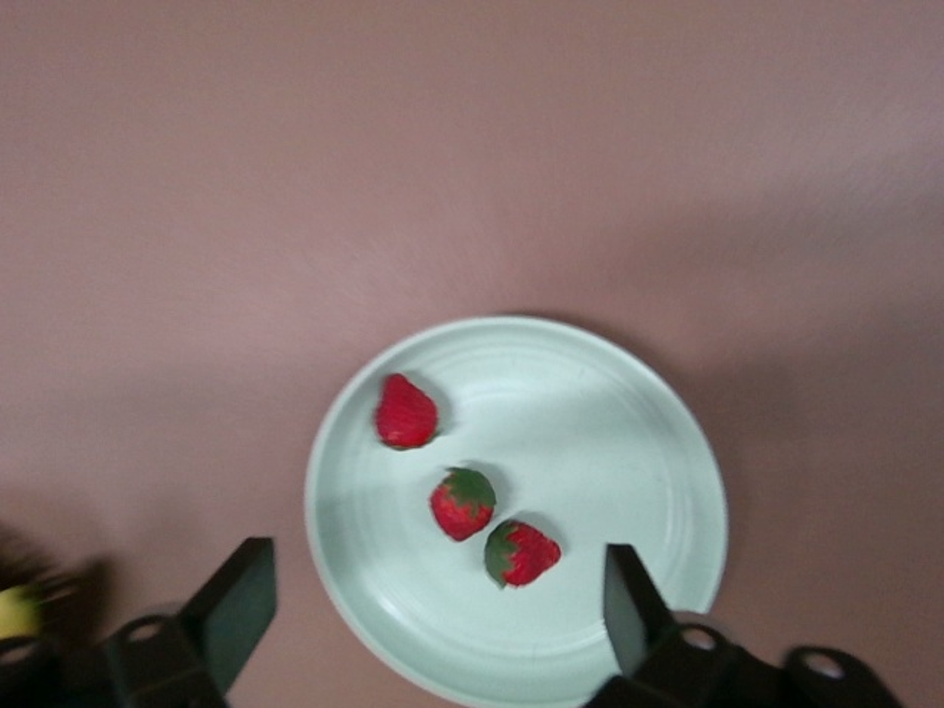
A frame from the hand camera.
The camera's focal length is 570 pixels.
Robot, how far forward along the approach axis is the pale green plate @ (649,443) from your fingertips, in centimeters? 10.7
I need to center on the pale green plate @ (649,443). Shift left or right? right
